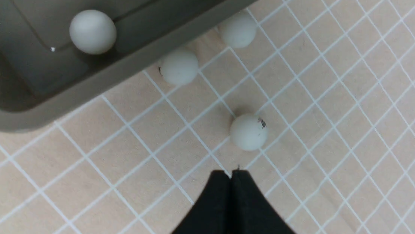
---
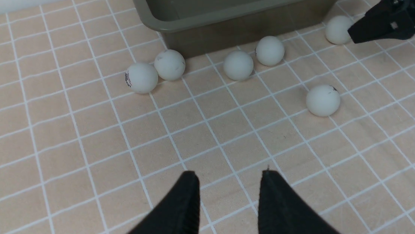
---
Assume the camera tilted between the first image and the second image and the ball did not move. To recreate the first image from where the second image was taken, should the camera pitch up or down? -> Down.
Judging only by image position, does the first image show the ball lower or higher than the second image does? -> Higher.
